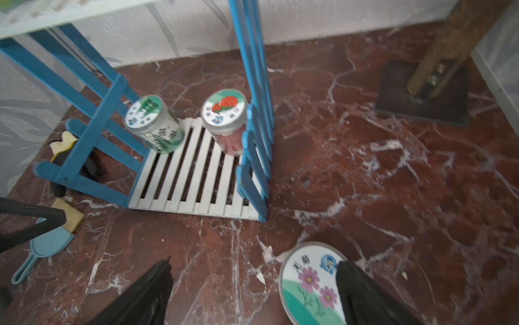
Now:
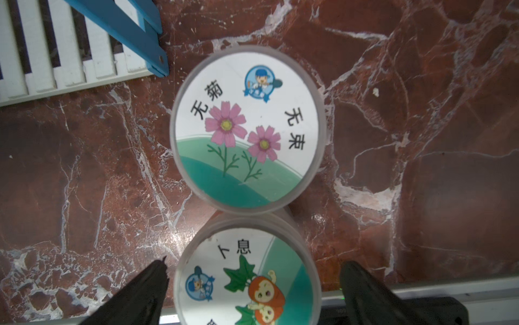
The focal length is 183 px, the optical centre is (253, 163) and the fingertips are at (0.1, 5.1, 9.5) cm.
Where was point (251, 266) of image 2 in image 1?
out of view
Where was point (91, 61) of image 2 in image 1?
[230, 206]
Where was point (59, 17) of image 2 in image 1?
[223, 183]
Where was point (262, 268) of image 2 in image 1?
out of view
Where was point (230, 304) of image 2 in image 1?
out of view
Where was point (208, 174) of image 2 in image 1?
[295, 304]
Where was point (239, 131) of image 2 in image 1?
[315, 285]
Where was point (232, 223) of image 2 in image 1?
out of view
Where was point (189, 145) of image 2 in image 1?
[288, 284]
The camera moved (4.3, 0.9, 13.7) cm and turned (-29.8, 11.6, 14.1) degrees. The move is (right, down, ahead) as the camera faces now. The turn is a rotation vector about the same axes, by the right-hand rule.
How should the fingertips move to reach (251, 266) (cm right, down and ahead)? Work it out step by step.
In image 1: out of view, so can't triangulate
Depth by eye ~ 10.2 cm
Right of the camera ~ -0.1 cm
Down from the camera ~ 5.3 cm
Offset = (right, down, depth) - fingertips = (-0.1, 5.3, 10.2) - (0.1, 5.1, 9.5) = (-0.2, 0.2, 0.7) cm
Would closing now pinch that exact spot? yes
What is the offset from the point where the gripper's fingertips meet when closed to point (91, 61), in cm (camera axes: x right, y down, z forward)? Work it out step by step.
In image 1: (230, 206)
Lens distortion: small
Corrected for the turn = (230, 206) rotated by (29.8, -11.6, -14.1) degrees = (190, 119)
Disparity in x = 190 - 91 = 99 px
Pixels from centre = 190 - 253 = -63 px
Depth = (focal length * move right - pixels from centre * move ahead) / disparity = (183 * 4.3 - (-63) * 13.7) / 99 = (786.9 - (-863.1)) / 99 = 1650 / 99 = 16.7 cm
Right of the camera ~ -14.9 cm
Down from the camera ~ -8.7 cm
Offset = (right, down, depth) - fingertips = (-14.9, -8.7, 16.7) - (0.1, 5.1, 9.5) = (-15.0, -13.8, 7.2) cm
Would closing now pinch that exact spot? no
